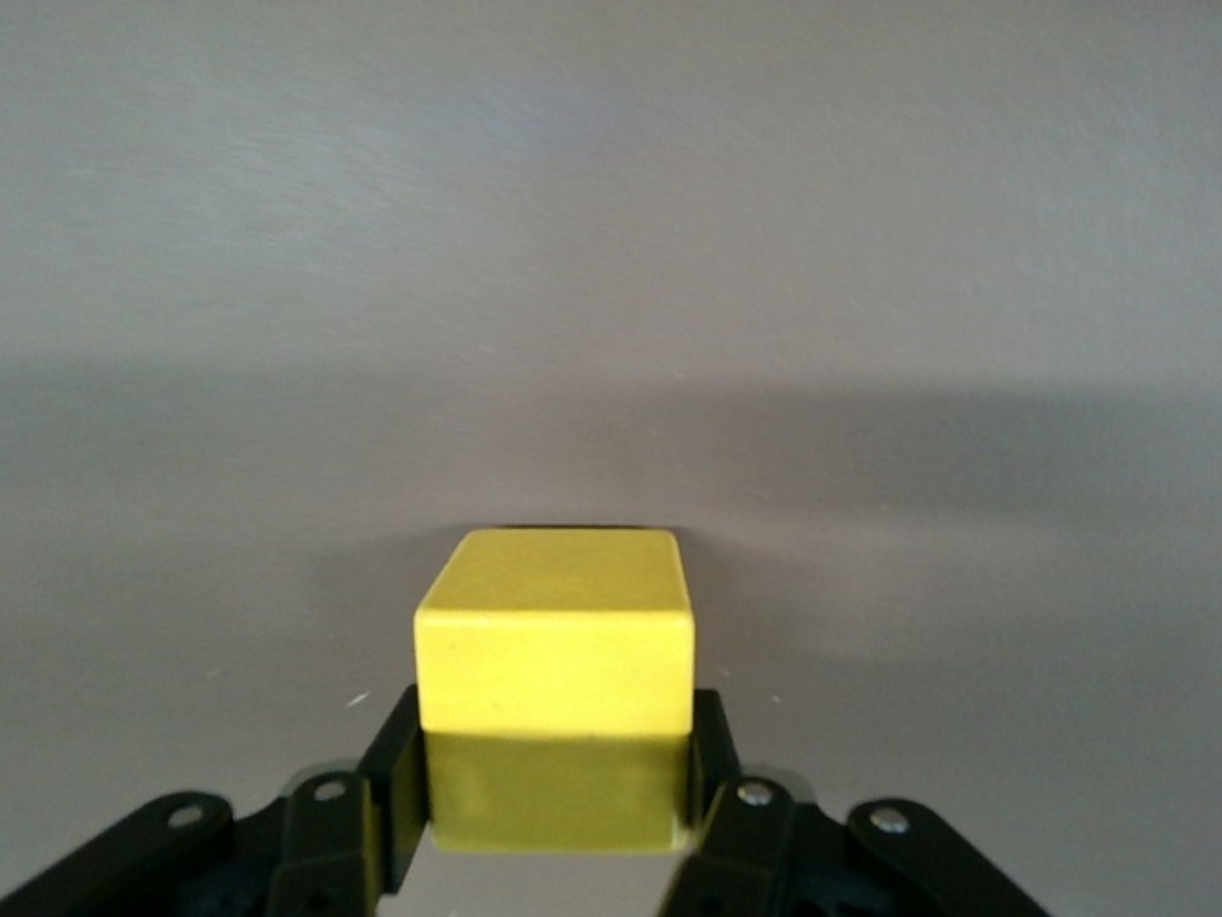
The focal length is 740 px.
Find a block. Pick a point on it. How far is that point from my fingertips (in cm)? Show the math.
Where the fingertips would meet: at (567, 730), depth ~ 16.4 cm
Block: at (554, 631), depth ~ 13.1 cm
Ahead = object depth - fingertip depth = 13.1 - 16.4 = -3.3 cm
Right of the fingertips ~ 0.0 cm
Down from the fingertips ~ -3.0 cm
Distance = sqrt(ahead**2 + right**2 + down**2) = sqrt((-3.3)**2 + 0.0**2 + (-3.0)**2) = 4.5 cm
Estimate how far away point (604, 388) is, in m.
0.175
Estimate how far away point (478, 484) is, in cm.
18.1
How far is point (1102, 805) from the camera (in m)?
0.194
